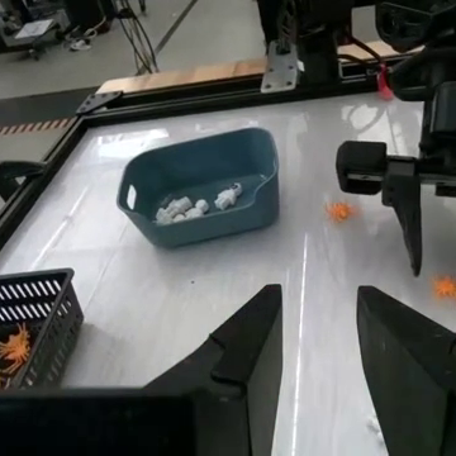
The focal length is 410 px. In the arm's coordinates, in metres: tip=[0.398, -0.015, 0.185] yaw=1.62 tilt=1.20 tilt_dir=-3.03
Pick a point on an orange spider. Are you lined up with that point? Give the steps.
Orange spider: pixel (14, 348)
Where the gripper would land, going straight down: below the picture
Error right in the picture ~ -0.267 m
Error up in the picture ~ 0.121 m
Picture right, in the arm's axes = (cos(yaw), sin(yaw)) = (cos(1.62), sin(1.62)) = (-0.049, 0.999)
Picture up, in the arm's axes = (-sin(yaw), cos(yaw)) = (-0.999, -0.049)
Move = error right * picture right + error up * picture up = -0.267 * (-0.049, 0.999) + 0.121 * (-0.999, -0.049) = (-0.108, -0.273) m
Goal = tip + move = (0.398, -0.015) + (-0.108, -0.273) = (0.290, -0.288) m
Length of the move = sqrt((-0.108)**2 + (-0.273)**2) = 0.294 m
Lined up (within 0.02 m)? 0.294 >= 0.02, so no
